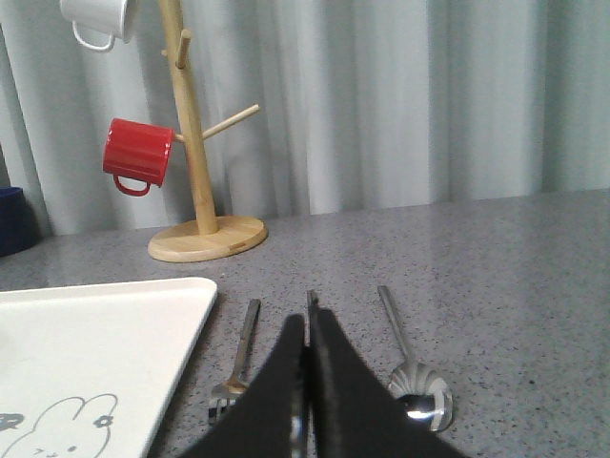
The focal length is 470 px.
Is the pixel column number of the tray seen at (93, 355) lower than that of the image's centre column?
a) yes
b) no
a

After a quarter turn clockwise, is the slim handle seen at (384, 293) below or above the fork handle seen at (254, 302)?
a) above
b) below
b

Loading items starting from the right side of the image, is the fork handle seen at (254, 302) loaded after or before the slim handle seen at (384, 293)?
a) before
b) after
b

